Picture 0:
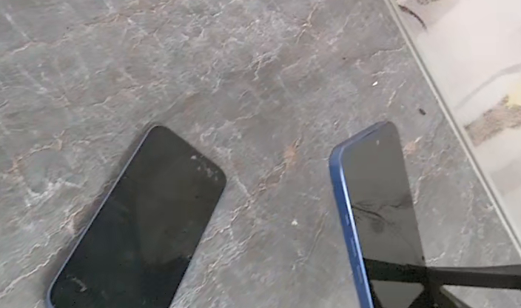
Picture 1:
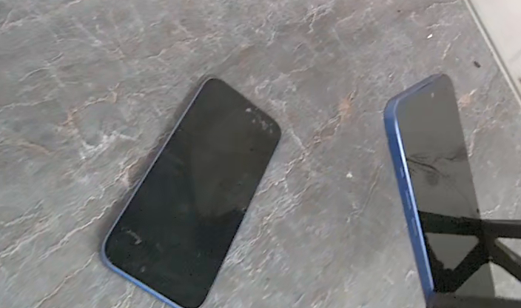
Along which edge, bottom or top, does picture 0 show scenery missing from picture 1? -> top
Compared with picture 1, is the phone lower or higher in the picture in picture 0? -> lower
